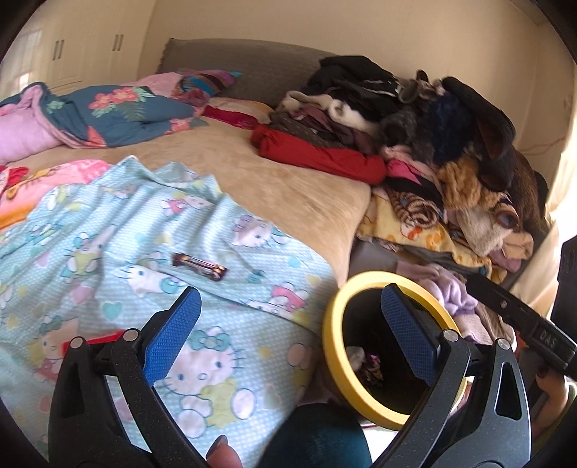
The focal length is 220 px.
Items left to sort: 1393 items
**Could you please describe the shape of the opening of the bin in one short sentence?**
The opening of the bin is round.

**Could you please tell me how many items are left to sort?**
There are 1393 items left to sort.

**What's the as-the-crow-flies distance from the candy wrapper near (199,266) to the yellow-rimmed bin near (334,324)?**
19.5 cm

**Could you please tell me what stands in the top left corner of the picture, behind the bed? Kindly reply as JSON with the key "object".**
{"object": "cream-coloured cabinet"}

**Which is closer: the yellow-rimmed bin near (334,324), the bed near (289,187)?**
the yellow-rimmed bin

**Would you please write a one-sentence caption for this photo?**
A robot's gripper reaches over a bed with a patterned light blue sheet, beside a yellow-rimmed bin and a big heap of clothes.

